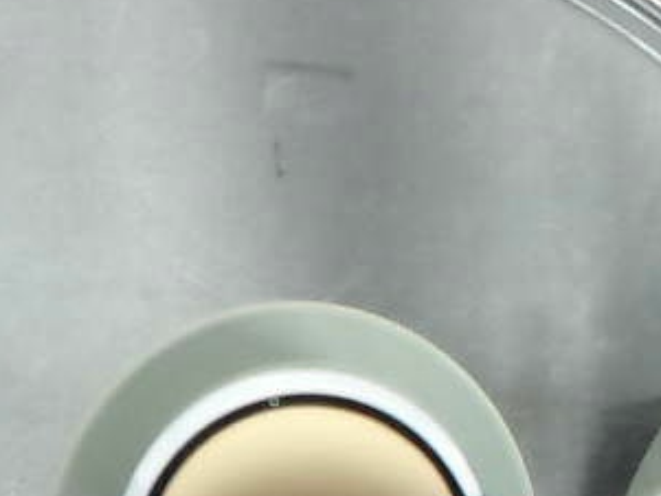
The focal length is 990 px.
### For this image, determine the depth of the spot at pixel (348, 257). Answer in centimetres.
Approximately 39.2 centimetres.

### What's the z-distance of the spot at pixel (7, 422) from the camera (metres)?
Approximately 0.375 metres.

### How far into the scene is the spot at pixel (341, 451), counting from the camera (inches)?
Approximately 3.7 inches.

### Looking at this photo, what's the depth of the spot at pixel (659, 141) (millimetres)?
Approximately 401 millimetres.

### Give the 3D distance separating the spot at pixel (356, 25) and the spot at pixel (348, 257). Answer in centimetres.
Approximately 9.4 centimetres.

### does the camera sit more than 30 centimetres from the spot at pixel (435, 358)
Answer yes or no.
No.

